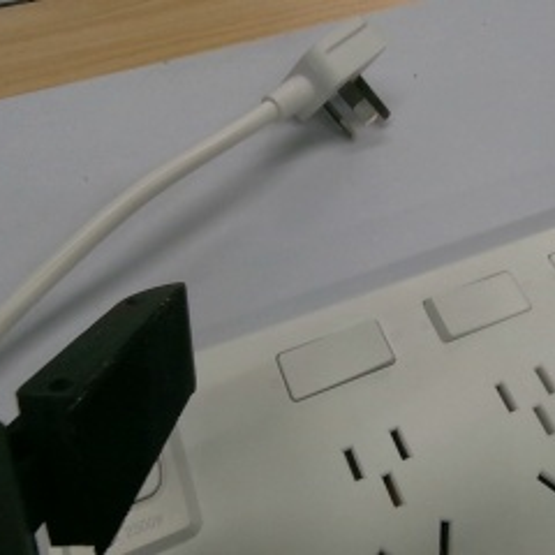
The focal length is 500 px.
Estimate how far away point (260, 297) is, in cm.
17.2
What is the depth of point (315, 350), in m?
0.136
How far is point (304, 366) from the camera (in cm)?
13.4
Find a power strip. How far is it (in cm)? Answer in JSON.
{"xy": [401, 426], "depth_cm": 12.8}
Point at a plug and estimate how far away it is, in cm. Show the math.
Pixel: (322, 86)
Edges: (308, 52), (376, 121)
Apparent span = √((376 − 308)² + (121 − 52)²) = 97 px
Real span ≈ 3.7 cm
Distance = focal length × real span / apparent span = 500 × 3.7 / 97 = 19.1 cm
